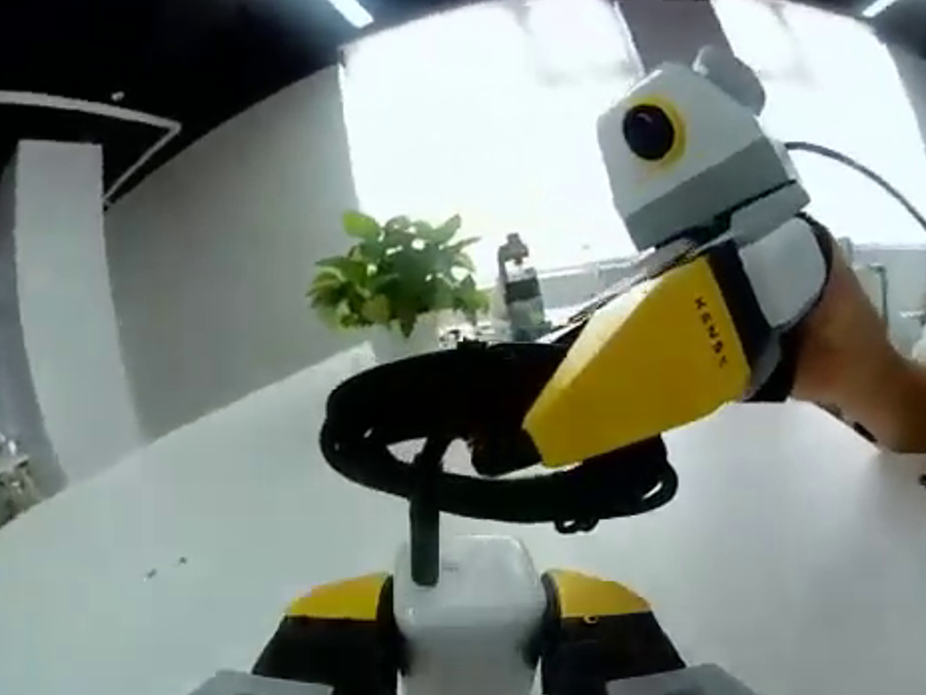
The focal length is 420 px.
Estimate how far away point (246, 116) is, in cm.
211.9
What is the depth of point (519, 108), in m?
1.889
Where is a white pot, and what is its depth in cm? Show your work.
Pixel: (388, 342)
Opposite edges: (371, 347), (437, 330)
Size in the image = √((437 − 371)² + (347 − 330)²) = 68 px
Actual size ≈ 13.8 cm
Distance from the camera = focal length × actual size ÷ size in the image = 420 × 13.8 ÷ 68 = 85.2 cm
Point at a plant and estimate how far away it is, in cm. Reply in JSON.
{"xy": [410, 268], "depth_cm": 77.7}
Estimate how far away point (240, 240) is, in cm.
233.3
